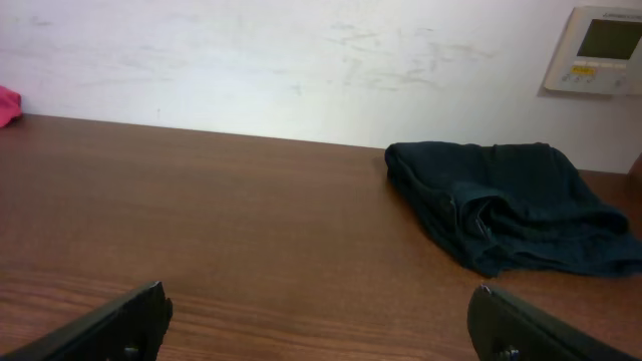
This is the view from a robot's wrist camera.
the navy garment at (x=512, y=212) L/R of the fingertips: right
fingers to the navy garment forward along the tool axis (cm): 24.3
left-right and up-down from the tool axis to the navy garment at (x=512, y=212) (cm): right 21.5, then down 11.2
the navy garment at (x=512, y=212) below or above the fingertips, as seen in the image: above
